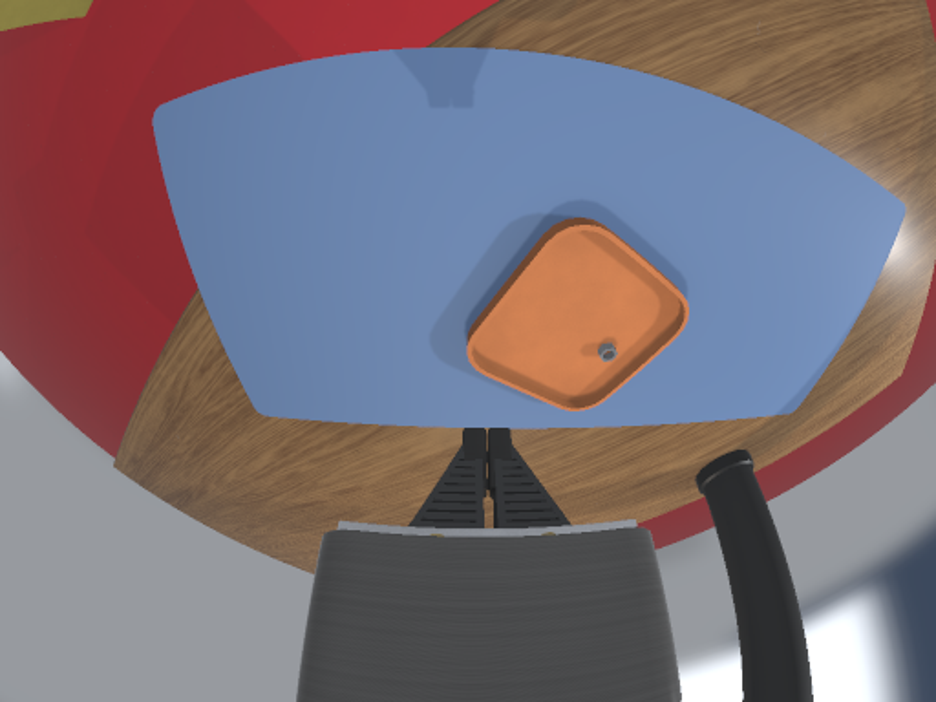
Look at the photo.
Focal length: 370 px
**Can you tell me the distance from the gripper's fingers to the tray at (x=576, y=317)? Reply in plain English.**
I'd put it at 133 millimetres.

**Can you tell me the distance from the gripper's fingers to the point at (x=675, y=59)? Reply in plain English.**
I'd put it at 221 millimetres.

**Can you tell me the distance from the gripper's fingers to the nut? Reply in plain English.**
I'd put it at 158 millimetres.

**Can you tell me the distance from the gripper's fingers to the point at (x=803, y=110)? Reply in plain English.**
I'd put it at 290 millimetres.

